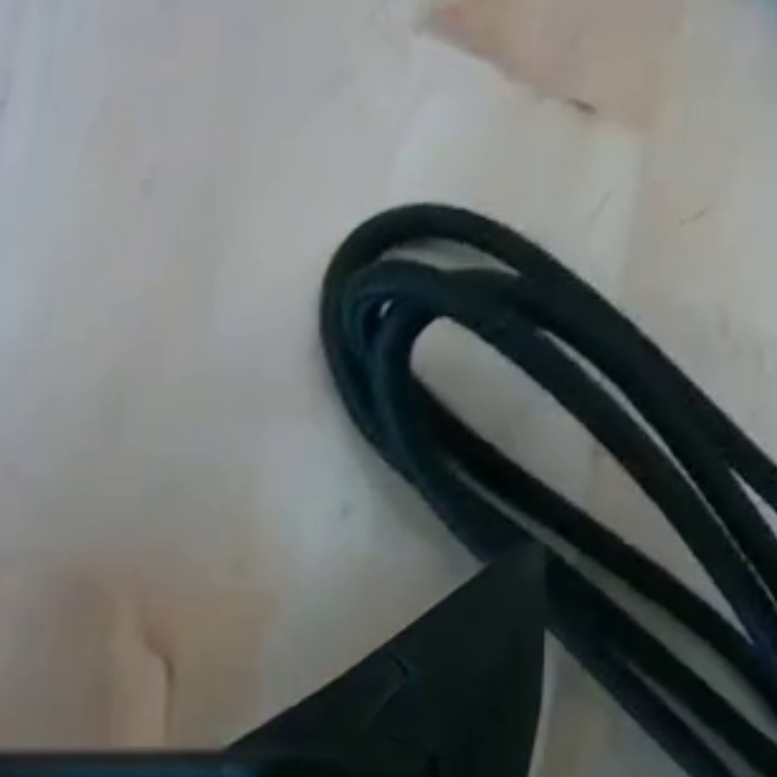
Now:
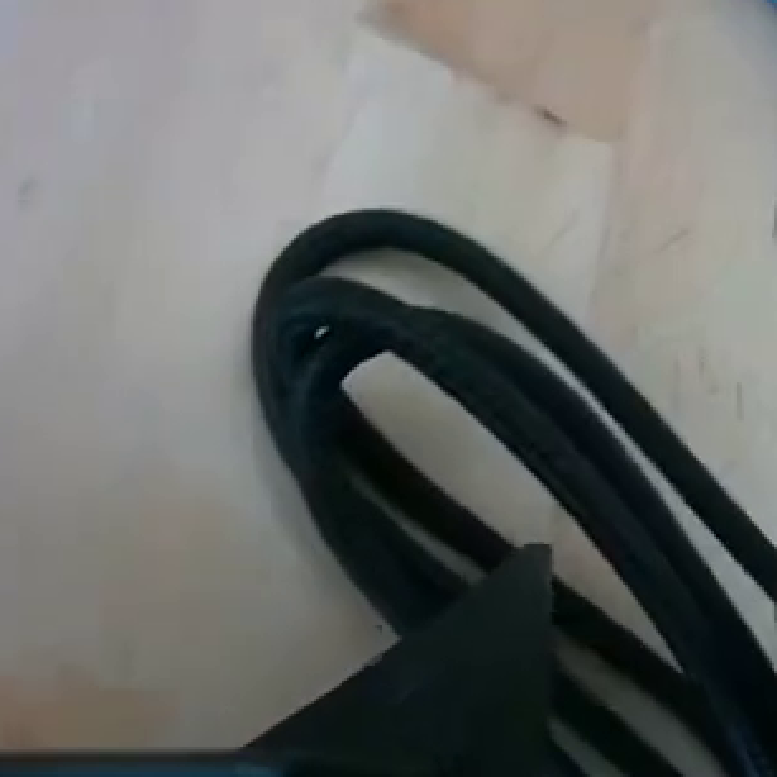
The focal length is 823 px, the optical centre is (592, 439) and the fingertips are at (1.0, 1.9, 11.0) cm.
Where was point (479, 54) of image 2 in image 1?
[521, 53]
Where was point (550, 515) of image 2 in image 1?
[587, 456]
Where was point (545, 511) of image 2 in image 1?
[583, 453]
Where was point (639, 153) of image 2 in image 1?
[665, 139]
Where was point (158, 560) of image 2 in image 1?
[260, 494]
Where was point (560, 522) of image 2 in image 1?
[596, 462]
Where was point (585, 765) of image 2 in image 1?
[640, 674]
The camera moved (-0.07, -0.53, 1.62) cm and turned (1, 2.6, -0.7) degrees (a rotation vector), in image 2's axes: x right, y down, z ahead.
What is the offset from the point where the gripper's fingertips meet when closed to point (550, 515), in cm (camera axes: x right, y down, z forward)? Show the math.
Same point in image 1: (587, 456)
Lens distortion: small
With the camera's turn undone = (587, 456) rotated by (-1, -2.6, 0.7) degrees = (549, 470)
Parallax in y = 470 − 515 = -45 px
Pixels from centre = 470 − 439 = 31 px
Depth = (focal length × move down − pixels from centre × move ahead) / parallax = (823 × (-0.53) − 31 × 1.62) / (-45) = (-436.19 − 50.22) / (-45) = -486.41 / (-45) = 10.8 cm
Right of the camera = (x − centre x) × depth / focal length = (550 − 592) × 10.8 / 823 = -0.6 cm
Down from the camera = (y − centre y) × depth / focal length = (515 − 439) × 10.8 / 823 = 1.0 cm
From the fingertips = (right, down, depth) − fingertips = (-0.6, 1.0, 10.8) − (1.0, 1.9, 11.0) = (-1.6, -0.9, -0.2) cm
Between the fingers? yes
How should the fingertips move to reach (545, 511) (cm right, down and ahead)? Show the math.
Same point in image 1: (583, 453)
Lens distortion: small
With the camera's turn undone = (583, 453) rotated by (-1, -2.6, 0.7) degrees = (545, 467)
Parallax in y = 467 − 511 = -44 px
Pixels from centre = 467 − 439 = 28 px
Depth = (focal length × move down − pixels from centre × move ahead) / parallax = (823 × (-0.53) − 28 × 1.62) / (-44) = (-436.19 − 45.36) / (-44) = -481.55 / (-44) = 10.9 cm
Right of the camera = (x − centre x) × depth / focal length = (545 − 592) × 10.9 / 823 = -0.6 cm
Down from the camera = (y − centre y) × depth / focal length = (511 − 439) × 10.9 / 823 = 1.0 cm
From the fingertips = (right, down, depth) − fingertips = (-0.6, 1.0, 10.9) − (1.0, 1.9, 11.0) = (-1.6, -0.9, -0.1) cm
Between the fingers? yes
